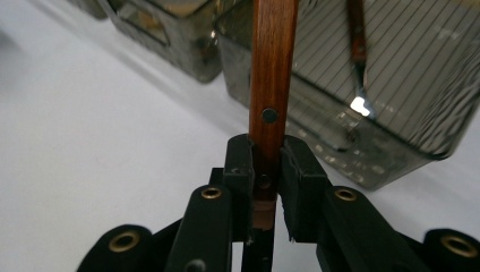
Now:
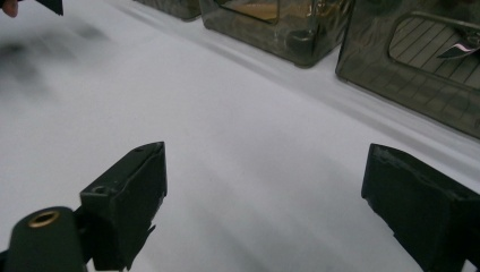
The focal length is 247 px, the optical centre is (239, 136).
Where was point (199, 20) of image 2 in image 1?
[110, 22]
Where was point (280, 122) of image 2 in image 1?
[175, 148]
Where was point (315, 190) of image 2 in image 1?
hidden
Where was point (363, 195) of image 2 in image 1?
on the gripper
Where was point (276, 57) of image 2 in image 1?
[181, 70]
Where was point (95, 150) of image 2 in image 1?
[21, 184]
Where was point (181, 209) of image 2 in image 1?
[93, 234]
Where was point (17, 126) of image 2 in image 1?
out of view
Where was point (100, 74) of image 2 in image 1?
[16, 96]
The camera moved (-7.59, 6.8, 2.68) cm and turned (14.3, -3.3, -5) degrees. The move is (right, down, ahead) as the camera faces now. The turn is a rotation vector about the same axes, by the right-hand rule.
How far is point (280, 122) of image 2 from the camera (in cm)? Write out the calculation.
In image 1: (175, 148)
Lens distortion: small
Corrected for the turn = (175, 148) rotated by (-14.3, 3.3, 5) degrees = (184, 206)
Parallax in x = 184 - 280 = -96 px
Pixels from centre = 184 - 239 = -55 px
Depth = (focal length × move right - pixels from centre × move ahead) / parallax = (247 × (-7.59) - (-55) × 2.68) / (-96) = (-1874.73 - (-147.4)) / (-96) = -1727.33 / (-96) = 18.0 cm
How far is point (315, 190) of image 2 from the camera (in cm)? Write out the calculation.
In image 1: hidden, so can't triangulate
Depth ≈ 14.2 cm
